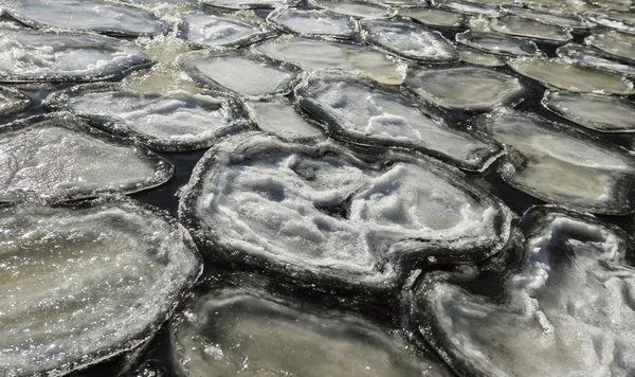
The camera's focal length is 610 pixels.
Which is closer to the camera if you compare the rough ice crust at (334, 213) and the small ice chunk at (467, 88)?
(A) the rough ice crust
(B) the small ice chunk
A

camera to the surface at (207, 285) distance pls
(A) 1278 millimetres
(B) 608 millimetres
A

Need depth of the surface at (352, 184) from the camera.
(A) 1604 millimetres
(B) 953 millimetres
A

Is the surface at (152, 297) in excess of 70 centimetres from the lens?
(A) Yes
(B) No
A

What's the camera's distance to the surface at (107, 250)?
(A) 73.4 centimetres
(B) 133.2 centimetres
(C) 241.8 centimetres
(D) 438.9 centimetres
B

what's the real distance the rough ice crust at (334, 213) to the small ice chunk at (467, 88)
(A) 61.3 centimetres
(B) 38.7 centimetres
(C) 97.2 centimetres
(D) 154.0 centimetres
C

